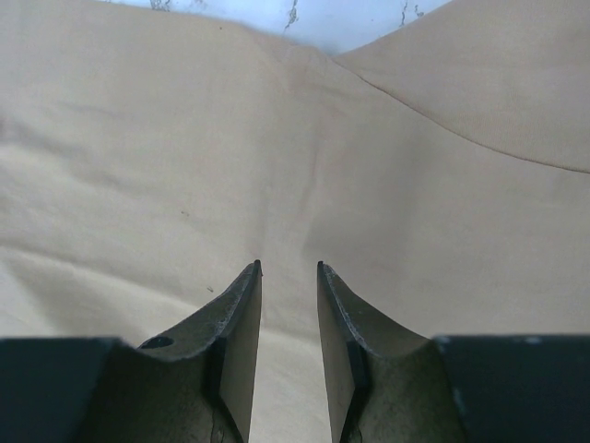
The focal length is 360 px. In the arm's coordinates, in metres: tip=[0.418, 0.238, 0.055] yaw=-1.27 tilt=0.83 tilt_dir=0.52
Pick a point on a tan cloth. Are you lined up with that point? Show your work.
Tan cloth: pixel (179, 149)
Where the gripper would land, going straight down: (306, 258)
Error right in the picture: about -0.069 m
Error up in the picture: about 0.057 m
Picture right, in the arm's axes = (cos(yaw), sin(yaw)) = (cos(-1.27), sin(-1.27)) = (0.296, -0.955)
Picture up, in the arm's axes = (-sin(yaw), cos(yaw)) = (0.955, 0.296)
Move = error right * picture right + error up * picture up = -0.069 * (0.296, -0.955) + 0.057 * (0.955, 0.296) = (0.034, 0.083) m
New position = tip + move = (0.418, 0.238) + (0.034, 0.083) = (0.452, 0.321) m
Distance to move = sqrt(0.034^2 + 0.083^2) = 0.090 m
Lined up (within 0.02 m)? 0.090 >= 0.02, so no
